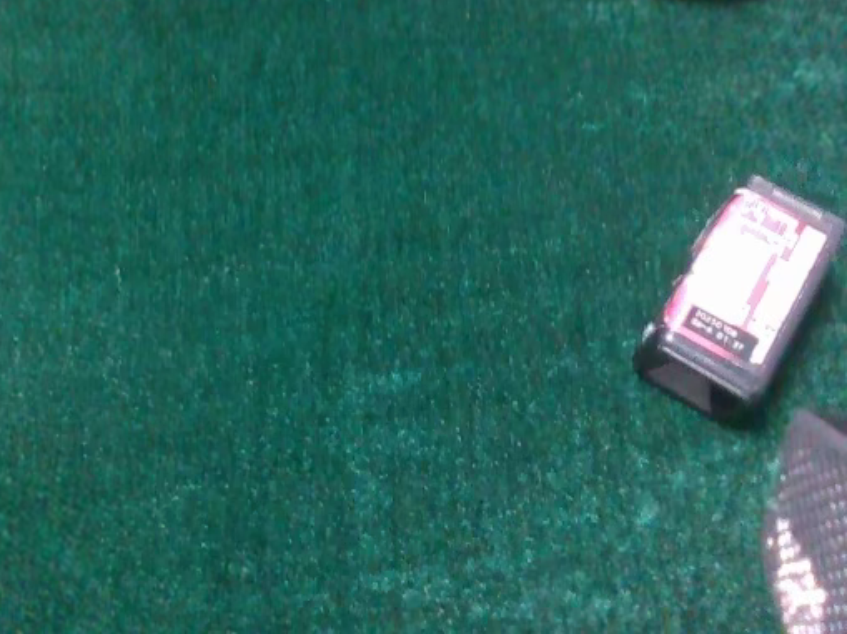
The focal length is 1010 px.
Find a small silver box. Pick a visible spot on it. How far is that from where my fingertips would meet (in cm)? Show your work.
Where the fingertips would meet: pixel (350, 487), depth ≈ 12.4 cm
Small silver box: pixel (741, 297), depth ≈ 36.1 cm
Forward = object depth - fingertip depth = 36.1 - 12.4 = 23.7 cm
Right of the fingertips ≈ 14.5 cm
Down from the fingertips ≈ -1.0 cm
Straight-line distance = sqrt(forward^2 + right^2 + down^2) = sqrt(23.7^2 + 14.5^2 + (-1.0)^2) = 27.8 cm
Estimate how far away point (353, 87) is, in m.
0.43
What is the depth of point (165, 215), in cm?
40.8
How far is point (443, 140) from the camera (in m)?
0.42
